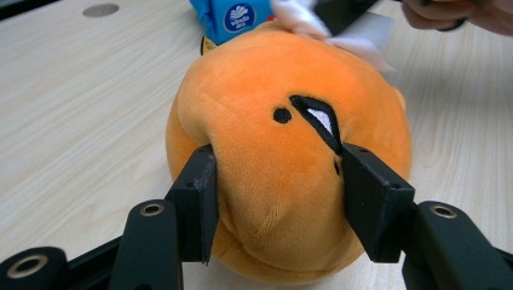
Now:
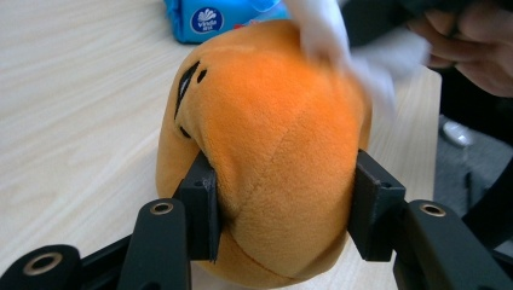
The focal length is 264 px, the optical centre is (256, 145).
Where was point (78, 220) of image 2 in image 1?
hidden
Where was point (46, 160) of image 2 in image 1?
[114, 177]
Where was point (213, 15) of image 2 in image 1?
[245, 10]
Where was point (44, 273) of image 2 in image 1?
on the gripper
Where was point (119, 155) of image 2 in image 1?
hidden
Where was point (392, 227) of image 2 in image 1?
on the gripper
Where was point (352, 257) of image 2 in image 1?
hidden
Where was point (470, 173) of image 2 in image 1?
out of view
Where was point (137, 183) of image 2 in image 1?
hidden
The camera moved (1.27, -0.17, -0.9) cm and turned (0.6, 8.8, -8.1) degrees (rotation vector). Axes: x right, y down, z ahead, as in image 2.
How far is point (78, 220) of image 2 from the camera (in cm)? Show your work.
Match in image 1: hidden, so can't triangulate
Depth ≈ 15.8 cm
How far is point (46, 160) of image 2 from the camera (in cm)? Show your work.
Match in image 1: (114, 177)
Lens distortion: small
Corrected for the turn = (114, 177) rotated by (-0.6, -8.8, 8.1) degrees = (53, 158)
Shift in x = 53 − 46 = 7 px, too small to triangulate
Depth ≈ 17.9 cm
